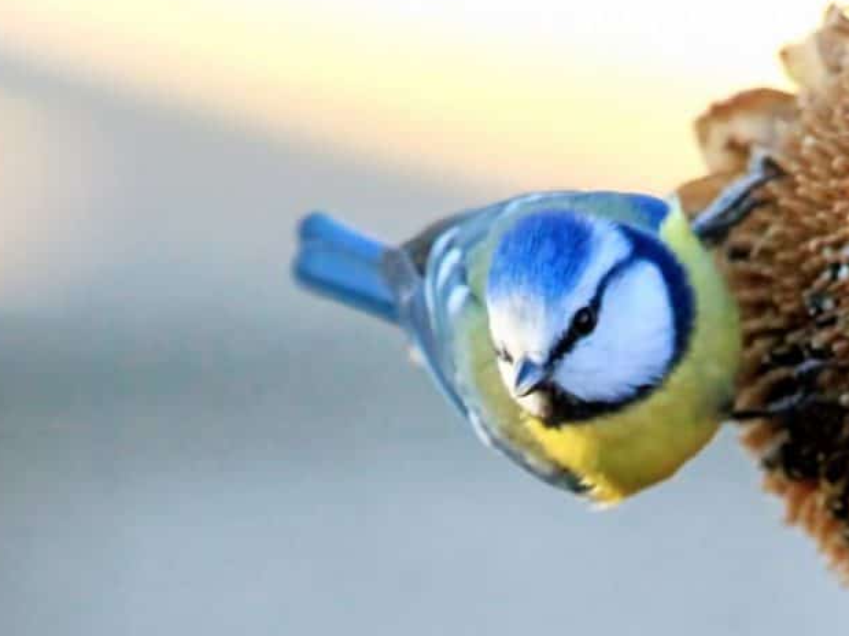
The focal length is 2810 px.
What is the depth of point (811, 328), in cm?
45.4
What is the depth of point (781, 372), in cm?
46.4
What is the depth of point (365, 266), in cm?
64.8
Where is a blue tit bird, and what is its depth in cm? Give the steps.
Pixel: (557, 326)
Opposite edges: (301, 230), (731, 392)
Apparent size = sqrt((731 - 301)^2 + (392 - 230)^2) = 460 px
True size: about 9.0 cm
Distance = focal length * true size / apparent size = 2810 * 9.0 / 460 = 55.0 cm
